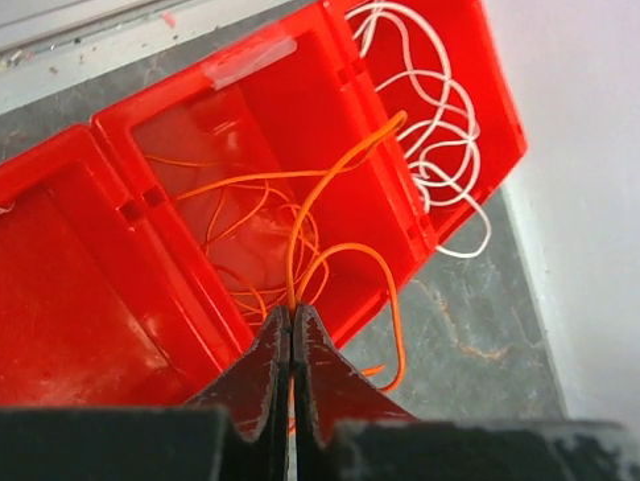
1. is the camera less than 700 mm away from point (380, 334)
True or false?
true
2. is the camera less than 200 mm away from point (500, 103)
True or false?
false
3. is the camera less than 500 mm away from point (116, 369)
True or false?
true
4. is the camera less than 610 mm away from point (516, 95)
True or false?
true
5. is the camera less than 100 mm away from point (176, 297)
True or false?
false
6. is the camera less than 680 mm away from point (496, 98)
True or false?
true
